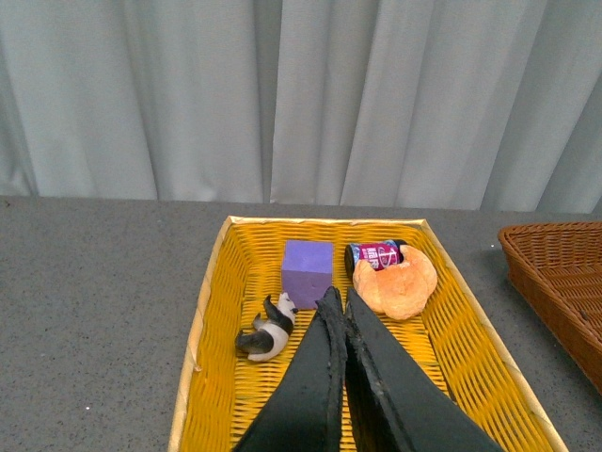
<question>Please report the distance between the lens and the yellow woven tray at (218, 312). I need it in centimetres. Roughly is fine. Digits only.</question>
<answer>39</answer>
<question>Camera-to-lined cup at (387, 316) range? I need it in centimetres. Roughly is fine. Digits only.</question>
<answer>lined cup not found</answer>
